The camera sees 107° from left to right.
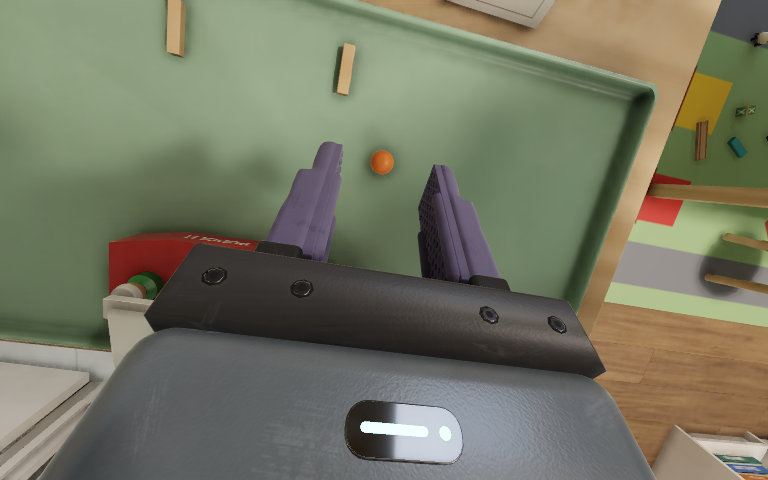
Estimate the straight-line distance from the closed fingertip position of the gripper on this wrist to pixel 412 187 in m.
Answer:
0.14

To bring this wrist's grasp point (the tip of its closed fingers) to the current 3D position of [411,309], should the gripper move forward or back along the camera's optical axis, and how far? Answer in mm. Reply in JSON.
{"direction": "back", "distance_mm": 86}

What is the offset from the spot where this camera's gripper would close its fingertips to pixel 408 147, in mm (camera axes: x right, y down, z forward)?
(24, -57, 128)

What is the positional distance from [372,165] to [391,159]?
1.8 centimetres

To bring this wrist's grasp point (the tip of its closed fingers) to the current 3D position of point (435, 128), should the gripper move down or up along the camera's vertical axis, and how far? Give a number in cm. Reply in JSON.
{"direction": "up", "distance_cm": 7.5}

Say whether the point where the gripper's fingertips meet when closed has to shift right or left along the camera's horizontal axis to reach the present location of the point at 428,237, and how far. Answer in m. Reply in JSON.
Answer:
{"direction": "right", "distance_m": 0.020}

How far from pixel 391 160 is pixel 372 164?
1.8 cm

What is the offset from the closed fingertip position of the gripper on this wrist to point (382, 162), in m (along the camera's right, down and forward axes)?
(-0.001, -0.038, 0.110)

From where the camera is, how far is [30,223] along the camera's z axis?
10.33 inches

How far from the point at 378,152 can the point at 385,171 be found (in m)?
0.02

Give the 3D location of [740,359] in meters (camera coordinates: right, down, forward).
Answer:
(1.740, 0.583, 1.398)

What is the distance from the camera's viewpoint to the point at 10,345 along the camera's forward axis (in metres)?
1.05

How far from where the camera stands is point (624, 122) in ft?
0.96

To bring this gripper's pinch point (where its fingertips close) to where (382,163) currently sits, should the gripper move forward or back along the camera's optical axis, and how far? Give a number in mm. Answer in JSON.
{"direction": "forward", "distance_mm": 110}

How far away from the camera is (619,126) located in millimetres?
293

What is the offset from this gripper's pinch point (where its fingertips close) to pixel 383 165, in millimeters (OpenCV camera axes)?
(0, -35, 111)

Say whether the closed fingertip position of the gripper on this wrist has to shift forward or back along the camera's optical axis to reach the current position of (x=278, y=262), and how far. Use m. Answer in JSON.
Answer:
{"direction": "back", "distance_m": 0.085}

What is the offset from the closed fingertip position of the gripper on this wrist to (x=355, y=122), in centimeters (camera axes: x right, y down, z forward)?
(-2.6, -7.8, 11.8)

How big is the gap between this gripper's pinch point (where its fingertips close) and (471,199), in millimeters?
172

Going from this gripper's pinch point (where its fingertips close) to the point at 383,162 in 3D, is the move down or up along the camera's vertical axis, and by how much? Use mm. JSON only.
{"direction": "up", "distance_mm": 38}
